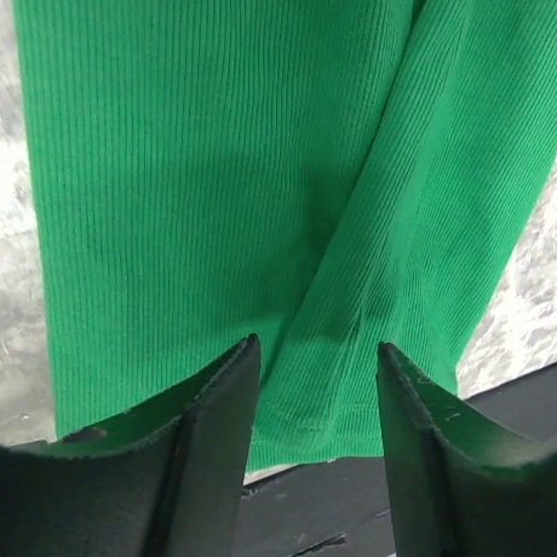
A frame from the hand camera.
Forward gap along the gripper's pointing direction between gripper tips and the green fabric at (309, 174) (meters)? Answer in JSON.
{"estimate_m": 0.043}
